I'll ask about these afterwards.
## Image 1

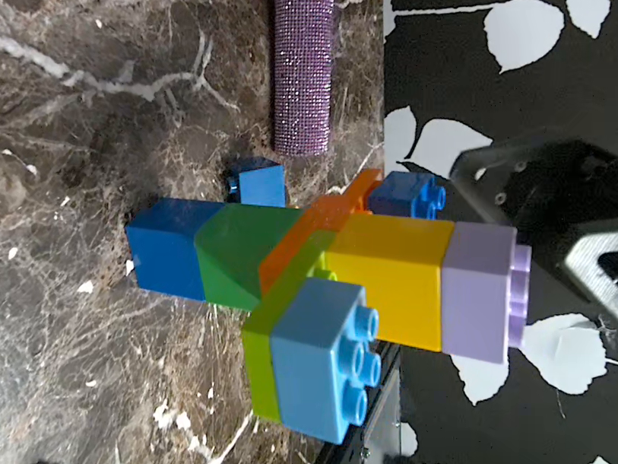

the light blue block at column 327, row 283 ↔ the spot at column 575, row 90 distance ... 57.4 centimetres
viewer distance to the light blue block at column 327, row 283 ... 17.4 centimetres
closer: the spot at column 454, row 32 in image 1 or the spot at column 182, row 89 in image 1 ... The spot at column 182, row 89 in image 1
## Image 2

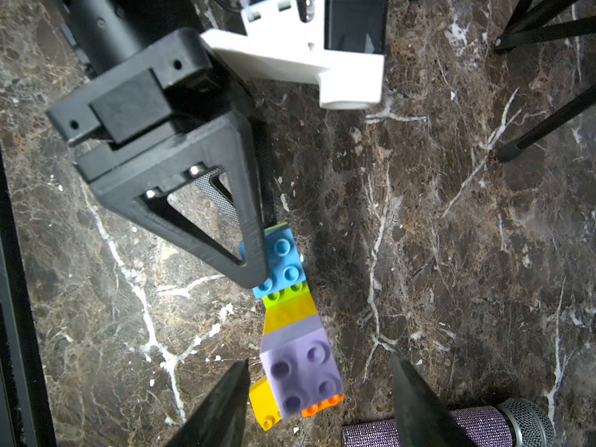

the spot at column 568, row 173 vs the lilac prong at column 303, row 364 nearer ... The lilac prong at column 303, row 364
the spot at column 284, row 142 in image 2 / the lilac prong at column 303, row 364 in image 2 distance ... 20.4 centimetres
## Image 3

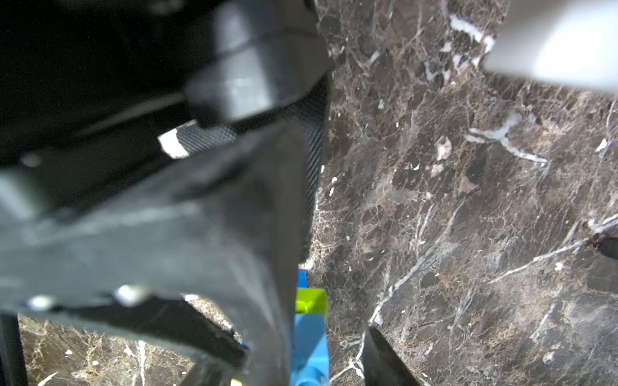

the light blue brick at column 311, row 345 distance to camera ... 8.6 centimetres
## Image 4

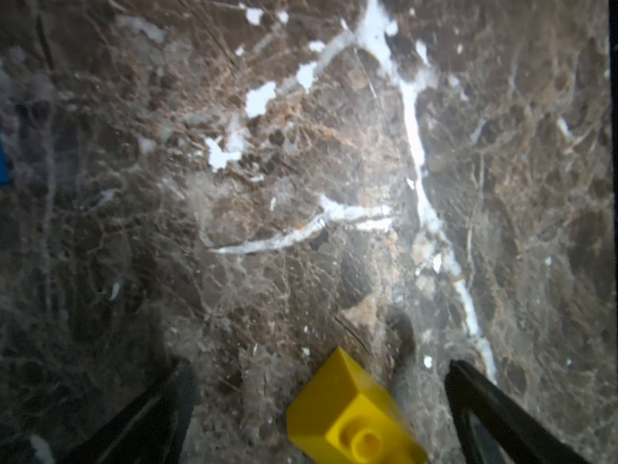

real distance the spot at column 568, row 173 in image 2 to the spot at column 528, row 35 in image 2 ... 17.1 centimetres
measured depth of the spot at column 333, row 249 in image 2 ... 27.2 centimetres
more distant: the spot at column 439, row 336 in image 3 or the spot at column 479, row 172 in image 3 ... The spot at column 439, row 336 in image 3
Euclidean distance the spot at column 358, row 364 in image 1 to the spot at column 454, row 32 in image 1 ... 59.5 centimetres
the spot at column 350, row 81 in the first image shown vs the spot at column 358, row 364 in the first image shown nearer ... The spot at column 358, row 364 in the first image shown
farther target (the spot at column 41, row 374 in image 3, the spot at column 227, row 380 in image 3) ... The spot at column 41, row 374 in image 3
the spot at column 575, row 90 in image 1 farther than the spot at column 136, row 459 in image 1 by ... 39.0 centimetres
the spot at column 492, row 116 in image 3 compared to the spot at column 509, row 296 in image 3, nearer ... The spot at column 492, row 116 in image 3
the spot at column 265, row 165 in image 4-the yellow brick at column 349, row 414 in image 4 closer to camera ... The yellow brick at column 349, row 414 in image 4
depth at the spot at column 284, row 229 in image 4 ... 10.1 centimetres
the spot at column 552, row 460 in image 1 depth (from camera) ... 77.6 centimetres
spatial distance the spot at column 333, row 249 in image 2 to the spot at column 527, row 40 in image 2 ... 27.5 centimetres
